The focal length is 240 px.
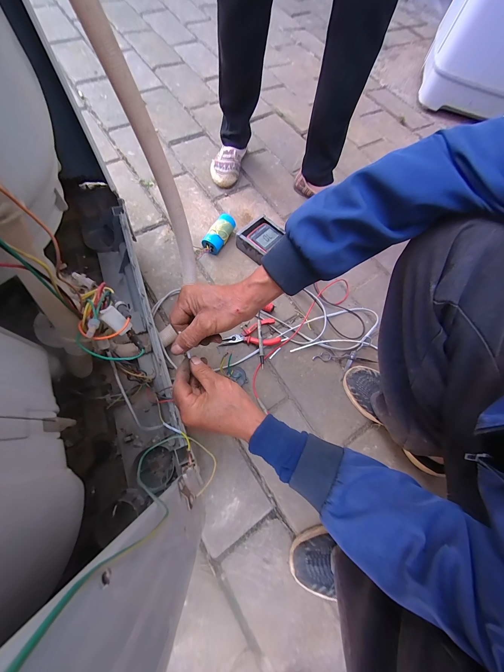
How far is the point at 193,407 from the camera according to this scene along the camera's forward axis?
293 millimetres

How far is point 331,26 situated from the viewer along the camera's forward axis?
500mm

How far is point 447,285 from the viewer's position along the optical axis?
23.2cm

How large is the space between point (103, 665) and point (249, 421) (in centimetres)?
21.3

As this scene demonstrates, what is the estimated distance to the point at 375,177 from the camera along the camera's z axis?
0.235 m

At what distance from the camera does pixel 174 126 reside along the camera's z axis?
894 mm

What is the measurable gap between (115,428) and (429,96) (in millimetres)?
1649

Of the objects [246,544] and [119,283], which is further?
[119,283]

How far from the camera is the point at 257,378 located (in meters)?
0.557

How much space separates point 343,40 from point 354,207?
0.580m

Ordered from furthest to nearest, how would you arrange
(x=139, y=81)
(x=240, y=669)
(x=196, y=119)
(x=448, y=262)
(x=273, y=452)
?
(x=139, y=81)
(x=196, y=119)
(x=240, y=669)
(x=273, y=452)
(x=448, y=262)

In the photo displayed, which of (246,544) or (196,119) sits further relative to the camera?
(196,119)

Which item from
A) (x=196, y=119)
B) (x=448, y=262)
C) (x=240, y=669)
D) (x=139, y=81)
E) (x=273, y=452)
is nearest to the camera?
(x=448, y=262)

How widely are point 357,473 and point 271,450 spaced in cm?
9.4

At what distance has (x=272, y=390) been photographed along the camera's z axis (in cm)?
55.0

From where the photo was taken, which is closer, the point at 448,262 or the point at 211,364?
the point at 448,262

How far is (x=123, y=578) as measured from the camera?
0.369 ft

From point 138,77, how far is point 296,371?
1.377 m

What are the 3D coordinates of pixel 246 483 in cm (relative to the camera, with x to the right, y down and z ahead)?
(-1.0, 29.4, 48.4)

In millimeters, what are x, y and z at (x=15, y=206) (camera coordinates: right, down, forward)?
(-162, -88, 167)

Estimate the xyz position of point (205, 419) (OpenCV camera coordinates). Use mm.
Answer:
(-56, 100, 290)

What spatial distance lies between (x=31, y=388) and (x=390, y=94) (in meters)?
1.802

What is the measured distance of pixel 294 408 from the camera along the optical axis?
54.4 cm
